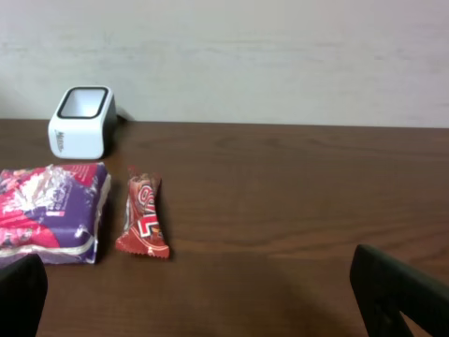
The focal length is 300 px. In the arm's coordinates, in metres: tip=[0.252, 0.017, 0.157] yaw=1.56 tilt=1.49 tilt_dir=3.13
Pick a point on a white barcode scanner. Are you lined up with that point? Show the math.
White barcode scanner: at (83, 120)
Spot straight below the gripper: below the picture
Offset right in the picture ~ -0.169 m
Offset up in the picture ~ 0.371 m
Picture right, in the arm's axes = (cos(yaw), sin(yaw)) = (cos(1.56), sin(1.56)) = (0.011, 1.000)
Picture up, in the arm's axes = (-sin(yaw), cos(yaw)) = (-1.000, 0.011)
Move = offset right * picture right + offset up * picture up = -0.169 * (0.011, 1.000) + 0.371 * (-1.000, 0.011) = (-0.373, -0.165) m
Goal = tip + move = (0.252, 0.017) + (-0.373, -0.165) = (-0.121, -0.148) m
Length of the move = sqrt((-0.373)**2 + (-0.165)**2) = 0.408 m
Lined up (within 0.02 m)? 0.408 >= 0.02, so no
